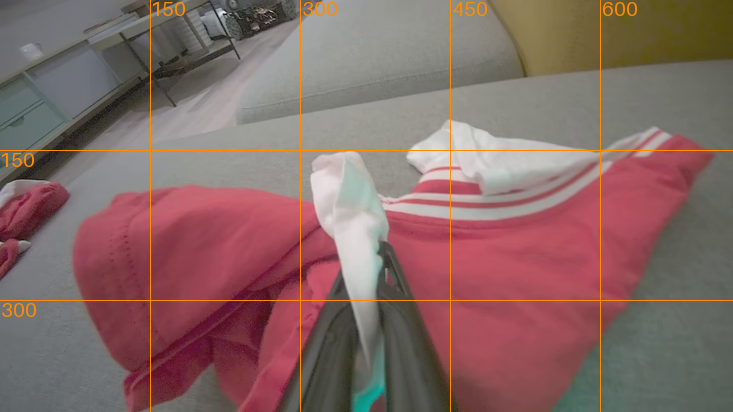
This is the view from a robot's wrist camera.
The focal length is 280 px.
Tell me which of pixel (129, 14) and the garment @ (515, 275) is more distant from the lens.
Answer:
Looks like pixel (129, 14).
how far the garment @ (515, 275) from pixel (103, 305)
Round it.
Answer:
17 cm or so.
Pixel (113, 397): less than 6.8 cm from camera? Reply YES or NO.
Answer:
NO
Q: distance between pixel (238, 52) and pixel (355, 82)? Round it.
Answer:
That's roughly 246 cm.
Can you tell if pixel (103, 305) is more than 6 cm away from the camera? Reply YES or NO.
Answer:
YES
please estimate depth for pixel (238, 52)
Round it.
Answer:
Roughly 233 cm.
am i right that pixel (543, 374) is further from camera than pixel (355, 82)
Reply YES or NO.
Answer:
NO
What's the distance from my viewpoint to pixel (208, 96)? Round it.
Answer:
Close to 176 cm.
